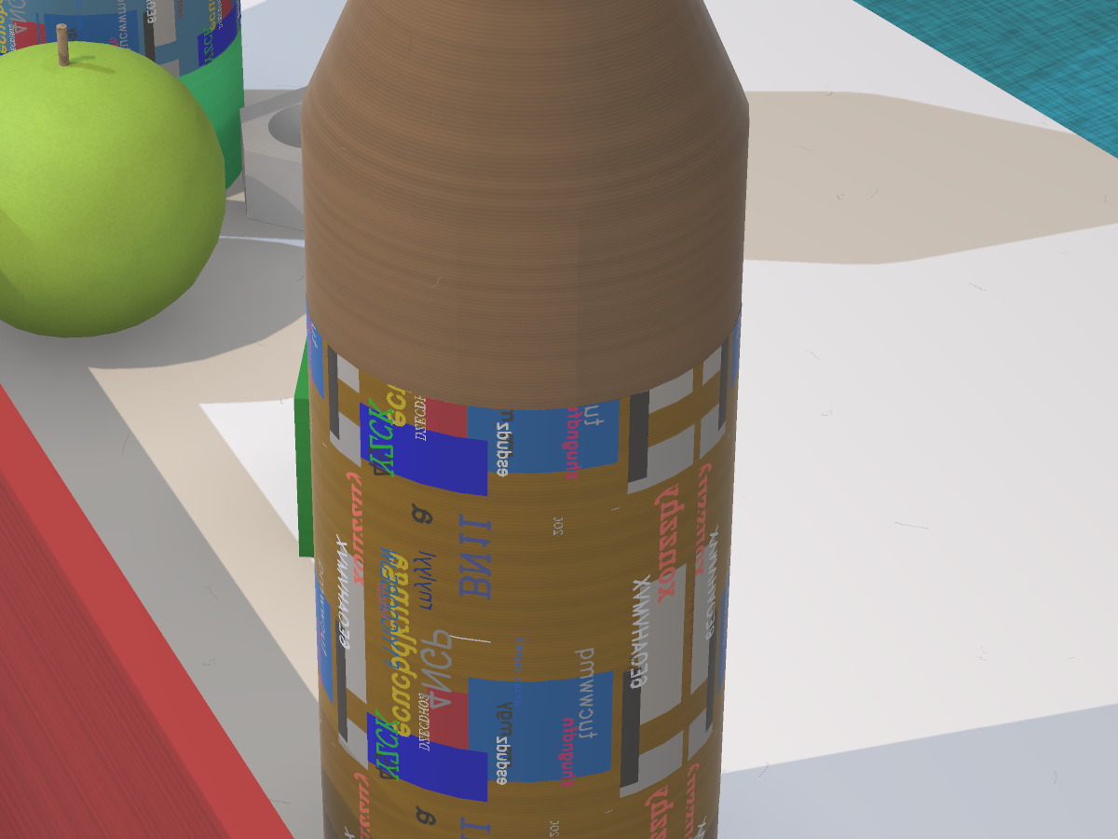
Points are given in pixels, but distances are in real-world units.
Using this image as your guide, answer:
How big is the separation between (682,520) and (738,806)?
0.14m

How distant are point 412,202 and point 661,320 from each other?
0.155ft

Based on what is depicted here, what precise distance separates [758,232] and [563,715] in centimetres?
32.6

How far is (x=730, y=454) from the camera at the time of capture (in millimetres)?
649

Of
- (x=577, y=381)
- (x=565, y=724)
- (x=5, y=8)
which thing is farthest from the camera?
(x=5, y=8)

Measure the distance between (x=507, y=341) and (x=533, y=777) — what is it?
92 mm

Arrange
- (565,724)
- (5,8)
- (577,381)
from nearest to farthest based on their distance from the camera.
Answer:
(577,381) → (565,724) → (5,8)

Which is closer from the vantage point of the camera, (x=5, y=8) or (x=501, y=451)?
(x=501, y=451)

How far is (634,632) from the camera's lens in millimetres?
643

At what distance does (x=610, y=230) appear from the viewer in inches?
23.40

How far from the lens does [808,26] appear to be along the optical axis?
104.9cm

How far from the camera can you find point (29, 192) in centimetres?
86.3

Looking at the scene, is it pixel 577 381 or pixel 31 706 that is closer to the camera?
pixel 577 381

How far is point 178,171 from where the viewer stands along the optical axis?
87.5 cm

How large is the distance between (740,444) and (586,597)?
241 mm

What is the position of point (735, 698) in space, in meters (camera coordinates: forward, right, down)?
(0.790, 0.038, 0.060)

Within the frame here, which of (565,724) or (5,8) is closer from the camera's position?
(565,724)

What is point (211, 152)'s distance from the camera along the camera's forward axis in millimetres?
889

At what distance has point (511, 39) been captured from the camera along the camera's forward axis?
0.58 meters

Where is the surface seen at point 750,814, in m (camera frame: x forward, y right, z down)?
(0.758, 0.039, 0.081)

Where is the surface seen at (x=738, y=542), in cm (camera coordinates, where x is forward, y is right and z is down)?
(83.8, 4.1, 2.8)

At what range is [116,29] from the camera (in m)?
0.92

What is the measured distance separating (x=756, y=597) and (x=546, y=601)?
19.3 cm
